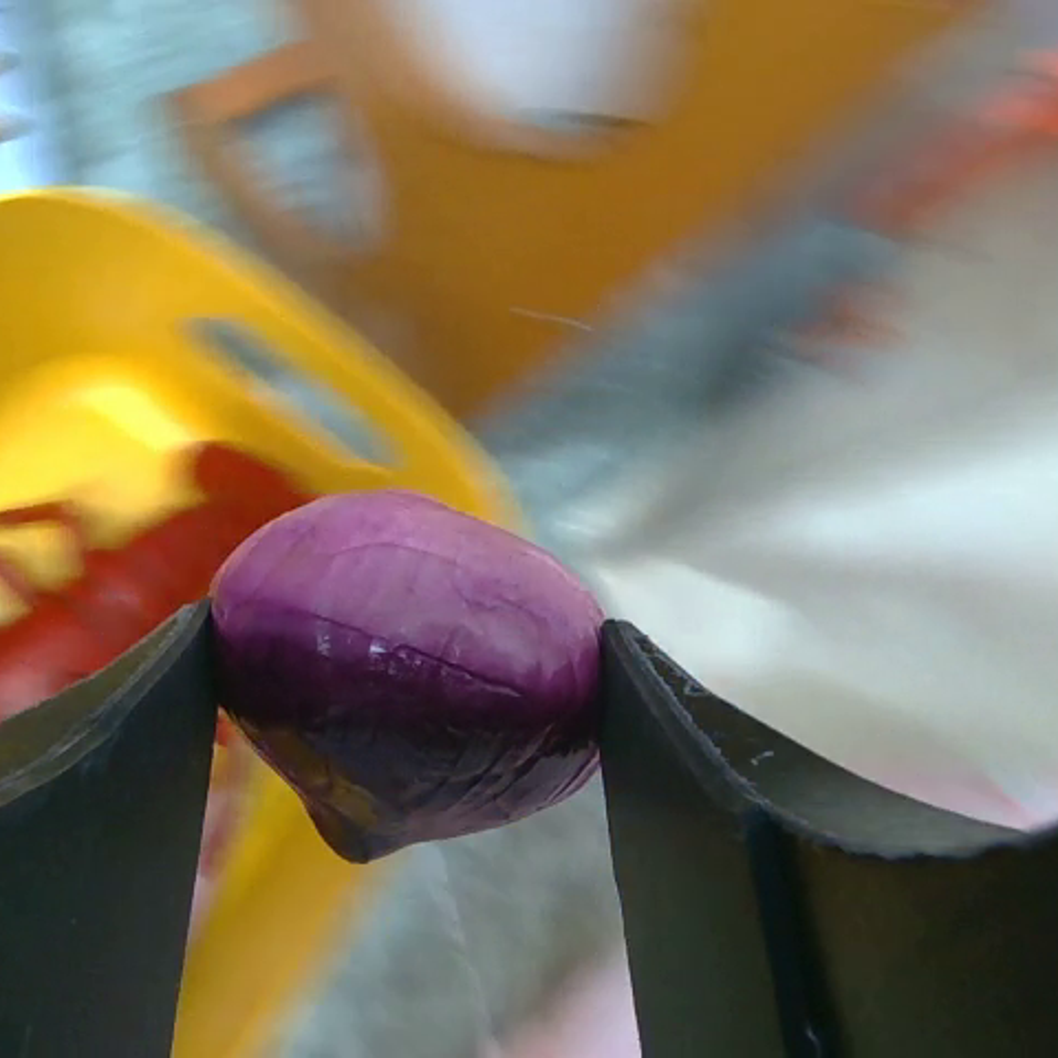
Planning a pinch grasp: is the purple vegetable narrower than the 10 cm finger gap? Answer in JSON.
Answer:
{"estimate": true}
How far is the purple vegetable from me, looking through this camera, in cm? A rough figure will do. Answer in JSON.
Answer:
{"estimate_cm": 12}
